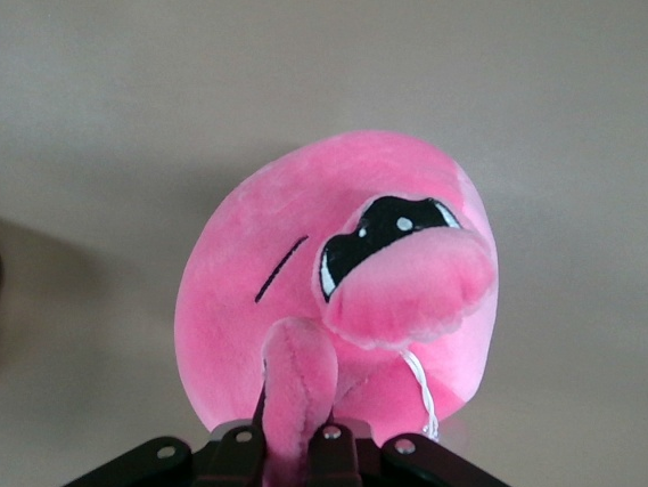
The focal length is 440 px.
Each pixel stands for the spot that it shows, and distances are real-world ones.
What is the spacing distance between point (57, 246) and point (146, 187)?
0.358 ft

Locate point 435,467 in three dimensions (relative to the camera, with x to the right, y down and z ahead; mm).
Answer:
(26, 51, 101)

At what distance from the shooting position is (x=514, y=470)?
441mm

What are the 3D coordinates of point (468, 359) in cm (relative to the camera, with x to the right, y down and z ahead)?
(6.7, 5.4, 20.3)

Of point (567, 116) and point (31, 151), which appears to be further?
point (31, 151)

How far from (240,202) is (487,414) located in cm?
35.6

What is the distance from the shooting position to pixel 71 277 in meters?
0.436

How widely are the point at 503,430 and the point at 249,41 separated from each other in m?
0.447

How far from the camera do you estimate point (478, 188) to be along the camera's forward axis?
0.407 meters

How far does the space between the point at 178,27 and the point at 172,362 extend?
0.320 metres

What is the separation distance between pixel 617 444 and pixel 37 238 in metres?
0.610

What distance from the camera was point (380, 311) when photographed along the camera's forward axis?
0.507 ft

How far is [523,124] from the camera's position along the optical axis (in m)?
0.398

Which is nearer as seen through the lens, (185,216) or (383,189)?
(383,189)

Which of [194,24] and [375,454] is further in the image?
[194,24]

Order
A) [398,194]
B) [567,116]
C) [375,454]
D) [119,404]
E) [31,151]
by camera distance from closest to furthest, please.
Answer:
[375,454] → [398,194] → [567,116] → [31,151] → [119,404]

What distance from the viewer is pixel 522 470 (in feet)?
1.447

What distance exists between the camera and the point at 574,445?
0.435m

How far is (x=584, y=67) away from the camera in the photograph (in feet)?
1.276

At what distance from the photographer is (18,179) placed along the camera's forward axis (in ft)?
1.397

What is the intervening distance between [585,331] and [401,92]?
0.943ft

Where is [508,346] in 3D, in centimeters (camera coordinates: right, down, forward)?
(17.9, 9.9, 42.6)

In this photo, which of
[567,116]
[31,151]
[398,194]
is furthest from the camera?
[31,151]
